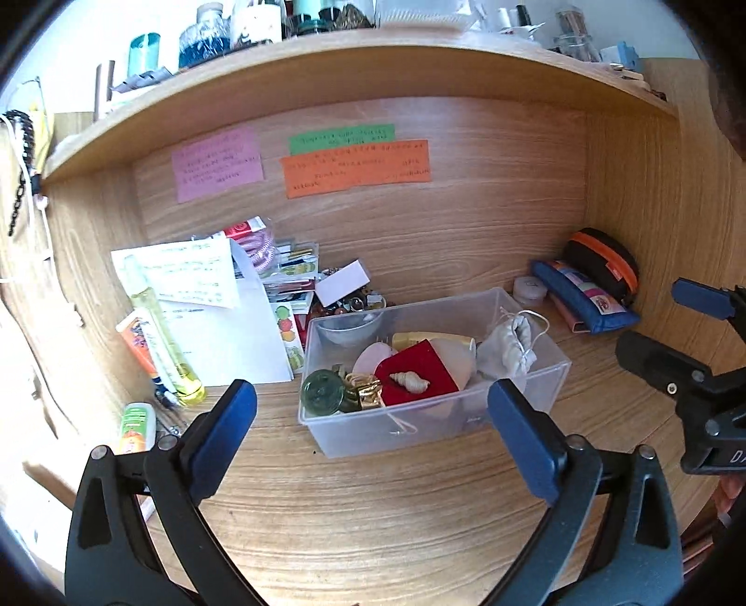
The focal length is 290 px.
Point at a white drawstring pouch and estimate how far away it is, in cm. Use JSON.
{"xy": [508, 345], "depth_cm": 26.7}
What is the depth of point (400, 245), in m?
0.433
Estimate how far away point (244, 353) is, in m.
0.342
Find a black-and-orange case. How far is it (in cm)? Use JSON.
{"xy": [602, 261], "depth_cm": 33.5}
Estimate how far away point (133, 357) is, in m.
0.296
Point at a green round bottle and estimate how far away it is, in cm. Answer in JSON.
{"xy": [322, 396], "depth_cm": 22.3}
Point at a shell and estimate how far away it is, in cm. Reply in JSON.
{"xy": [415, 380], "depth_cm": 25.1}
